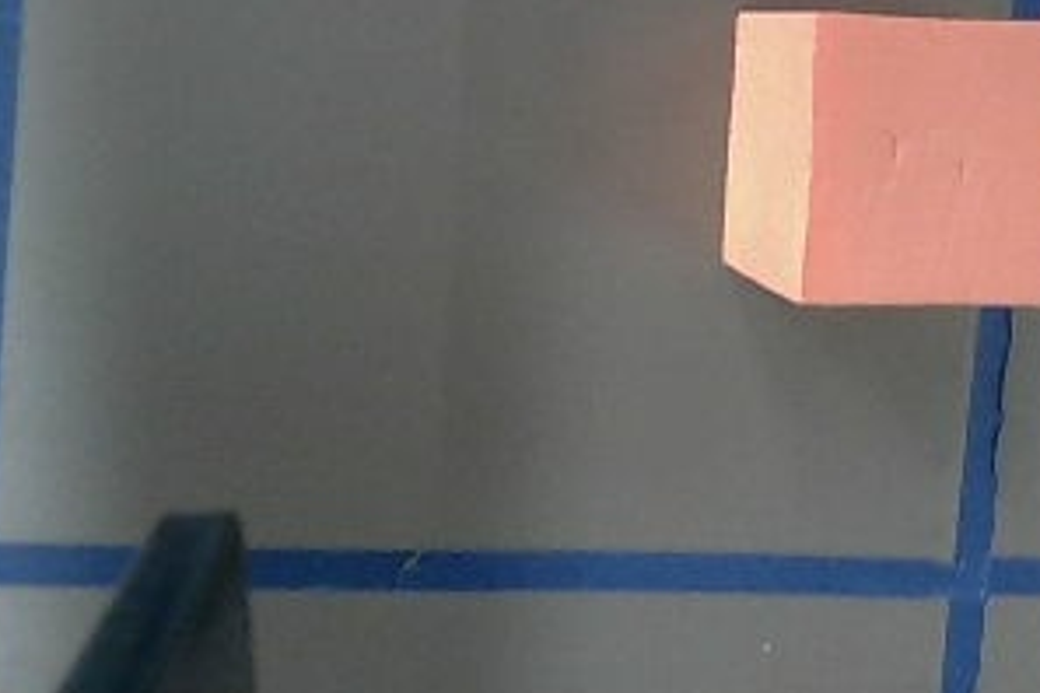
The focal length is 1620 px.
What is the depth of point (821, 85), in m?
0.297
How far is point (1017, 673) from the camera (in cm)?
37.1
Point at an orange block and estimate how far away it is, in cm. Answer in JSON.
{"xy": [905, 148], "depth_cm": 30.0}
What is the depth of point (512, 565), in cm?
35.0
